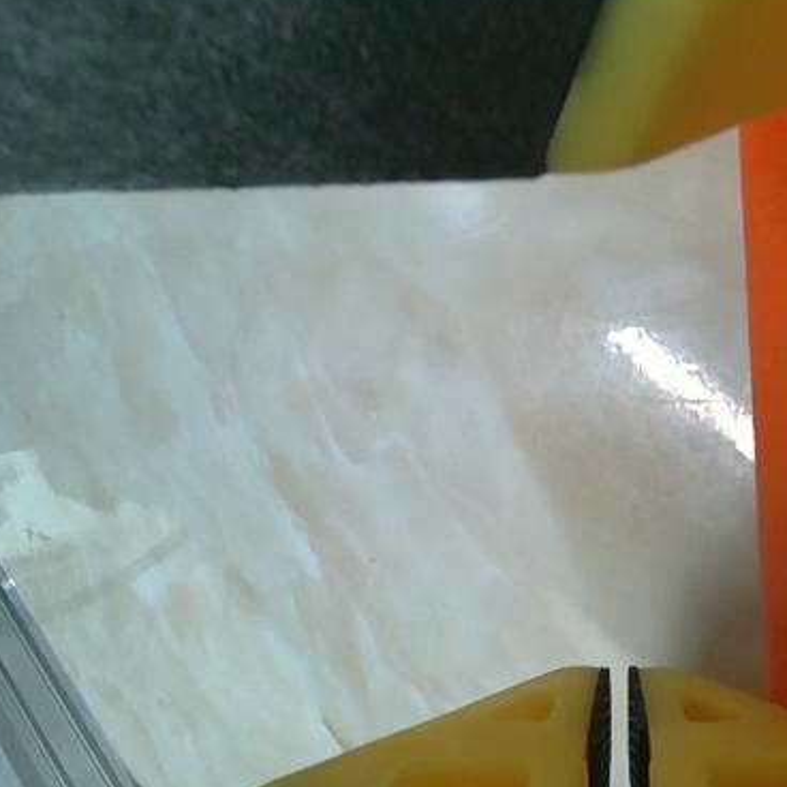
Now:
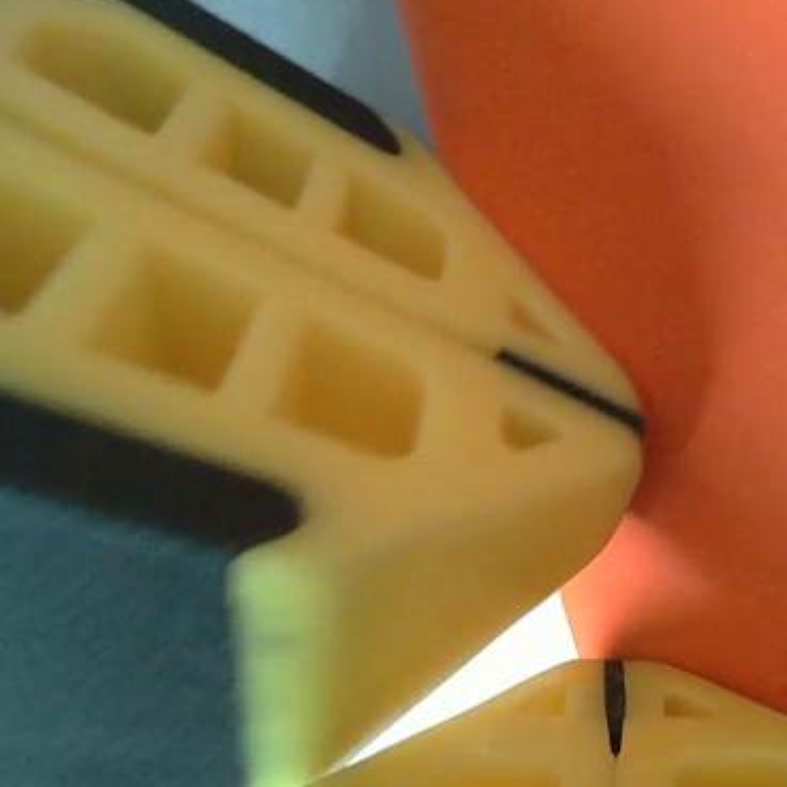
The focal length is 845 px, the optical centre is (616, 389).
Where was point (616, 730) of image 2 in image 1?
on the gripper
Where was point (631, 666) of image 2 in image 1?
on the gripper
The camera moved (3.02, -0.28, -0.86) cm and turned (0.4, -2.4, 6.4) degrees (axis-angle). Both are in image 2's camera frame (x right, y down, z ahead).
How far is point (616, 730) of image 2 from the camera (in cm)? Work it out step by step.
Match in image 1: it moves with the camera, so can't triangulate
Depth ≈ 7.5 cm
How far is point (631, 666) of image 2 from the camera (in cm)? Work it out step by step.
Match in image 1: it moves with the camera, so can't triangulate
Depth ≈ 8.8 cm
